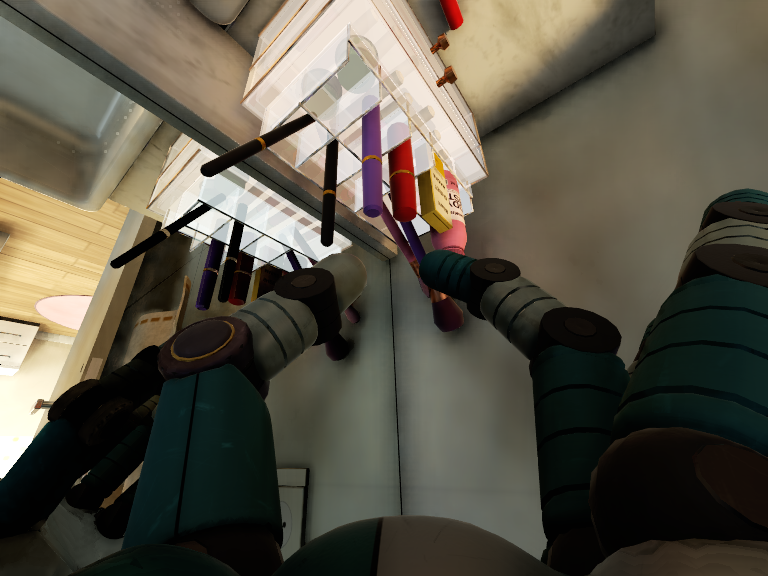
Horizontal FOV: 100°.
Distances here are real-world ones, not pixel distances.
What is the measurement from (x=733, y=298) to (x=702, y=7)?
435 mm

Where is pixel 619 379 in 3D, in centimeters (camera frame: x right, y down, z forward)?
(7.7, 3.0, 10.5)

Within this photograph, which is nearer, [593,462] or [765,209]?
[593,462]

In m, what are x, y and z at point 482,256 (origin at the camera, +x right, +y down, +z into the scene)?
(0.115, -0.037, 0.376)

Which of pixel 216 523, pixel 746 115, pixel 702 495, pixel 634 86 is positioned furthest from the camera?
pixel 634 86

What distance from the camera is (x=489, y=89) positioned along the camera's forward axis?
381 millimetres

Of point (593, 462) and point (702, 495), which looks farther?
point (593, 462)

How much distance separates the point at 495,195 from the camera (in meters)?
0.39

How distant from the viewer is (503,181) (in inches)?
15.49

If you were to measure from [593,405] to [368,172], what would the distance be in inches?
7.58

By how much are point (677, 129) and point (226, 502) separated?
0.42 metres

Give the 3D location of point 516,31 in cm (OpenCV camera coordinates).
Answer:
(13.6, -26.3, 32.8)

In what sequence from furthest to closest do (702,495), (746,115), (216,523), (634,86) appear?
1. (634,86)
2. (746,115)
3. (216,523)
4. (702,495)

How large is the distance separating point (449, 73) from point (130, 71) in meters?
0.25

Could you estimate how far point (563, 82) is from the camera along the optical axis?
37.6cm

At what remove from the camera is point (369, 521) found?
0.158 ft

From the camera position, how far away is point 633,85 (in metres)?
0.33

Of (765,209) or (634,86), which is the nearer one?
(765,209)

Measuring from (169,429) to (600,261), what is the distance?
0.34 meters

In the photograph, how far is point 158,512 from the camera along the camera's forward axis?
7.6cm

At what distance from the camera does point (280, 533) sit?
3.41 inches

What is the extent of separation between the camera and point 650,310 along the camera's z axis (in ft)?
0.86

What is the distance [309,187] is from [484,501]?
1.154 feet
